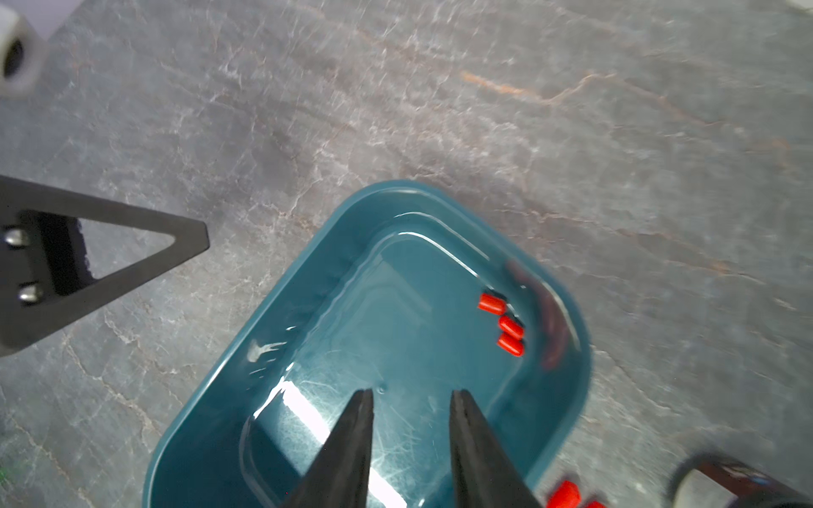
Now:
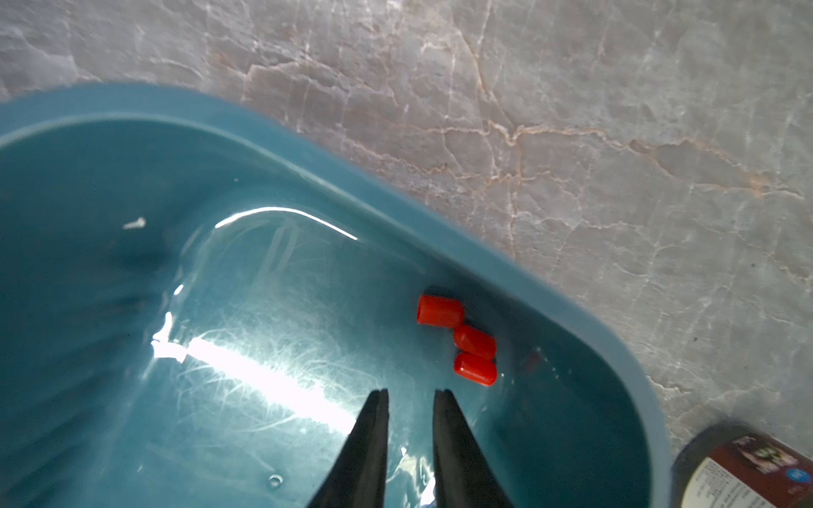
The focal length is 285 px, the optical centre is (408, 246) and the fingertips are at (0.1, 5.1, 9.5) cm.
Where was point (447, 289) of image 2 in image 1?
[498, 293]
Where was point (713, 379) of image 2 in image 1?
[701, 410]
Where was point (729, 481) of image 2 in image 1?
[707, 482]
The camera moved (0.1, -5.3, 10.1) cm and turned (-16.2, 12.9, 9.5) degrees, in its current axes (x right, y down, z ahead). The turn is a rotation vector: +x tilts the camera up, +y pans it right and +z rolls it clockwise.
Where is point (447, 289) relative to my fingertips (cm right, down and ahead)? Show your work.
Match in image 1: (498, 293)
Lens distortion: small
Corrected for the turn = (498, 293) rotated by (16.2, -12.9, -9.5) degrees = (431, 202)
Shift in y = 202 - 289 = -87 px
Pixels from centre = 202 - 246 = -44 px
Depth = (focal length * move down - pixels from centre * move ahead) / shift = (285 * (-5.3) - (-44) * 10.1) / (-87) = (-1510.5 - (-444.4)) / (-87) = -1066.1 / (-87) = 12.3 cm
Right of the camera: about 1.7 cm
Down from the camera: about 1.7 cm
From the fingertips = (right, down, depth) - fingertips = (1.7, 1.7, 12.3) - (0.1, 5.1, 9.5) = (1.6, -3.4, 2.8) cm
If I closed now, would that point be between the fingertips? no
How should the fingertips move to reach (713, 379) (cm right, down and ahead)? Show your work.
Match in image 1: (701, 410)
Lens distortion: small
Corrected for the turn = (701, 410) rotated by (16.2, -12.9, -9.5) degrees = (587, 266)
Shift in x = 587 - 713 = -126 px
Pixels from centre = 587 - 408 = 179 px
Depth = (focal length * move right - pixels from centre * move ahead) / shift = (285 * 0.1 - 179 * 10.1) / (-126) = (28.5 - 1807.9) / (-126) = -1779.4 / (-126) = 14.1 cm
Right of the camera: about 15.1 cm
Down from the camera: about 6.2 cm
From the fingertips = (right, down, depth) - fingertips = (15.1, 6.2, 14.1) - (0.1, 5.1, 9.5) = (15.0, 1.1, 4.6) cm
If I closed now, would that point be between the fingertips? no
